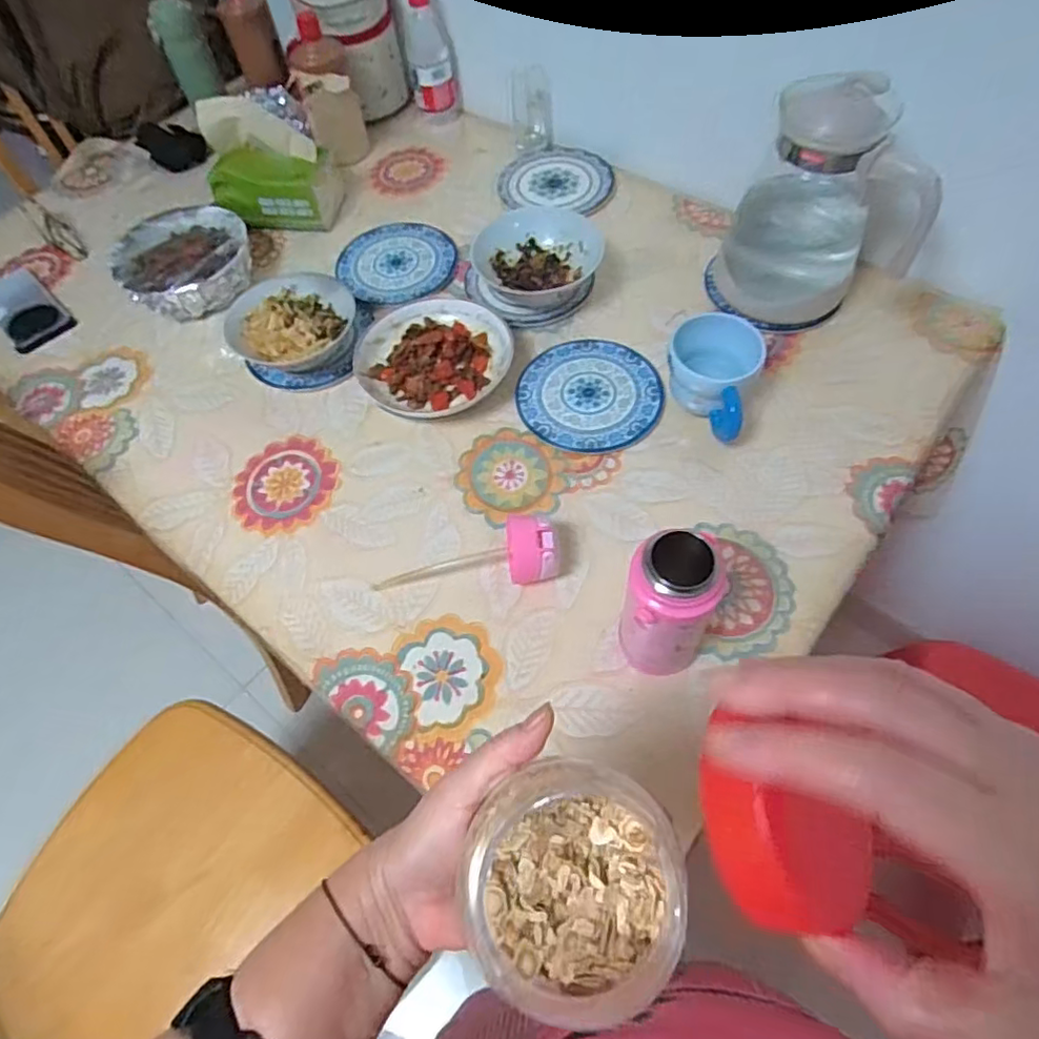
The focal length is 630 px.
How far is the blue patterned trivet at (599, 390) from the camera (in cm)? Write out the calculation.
Opposite edges: (515, 396), (665, 396)
Real size: about 17.3 cm
Size in pixels = 665 - 515 = 150 px
Distance from the camera = focal length * real size / size in pixels = 630 * 17.3 / 150 = 72.7 cm
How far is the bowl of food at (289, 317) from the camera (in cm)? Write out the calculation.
Opposite edges: (223, 325), (354, 325)
Real size: about 16.0 cm
Size in pixels = 354 - 223 = 131 px
Distance from the camera = focal length * real size / size in pixels = 630 * 16.0 / 131 = 76.9 cm
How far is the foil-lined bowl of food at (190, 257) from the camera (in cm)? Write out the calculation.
Opposite edges: (109, 265), (252, 265)
Real size: about 19.2 cm
Size in pixels = 252 - 109 = 143 px
Distance from the camera = focal length * real size / size in pixels = 630 * 19.2 / 143 = 84.6 cm
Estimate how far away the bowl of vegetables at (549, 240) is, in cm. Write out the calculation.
Opposite edges: (469, 257), (604, 257)
Real size: about 16.9 cm
Size in pixels = 604 - 469 = 135 px
Distance from the camera = focal length * real size / size in pixels = 630 * 16.9 / 135 = 78.9 cm
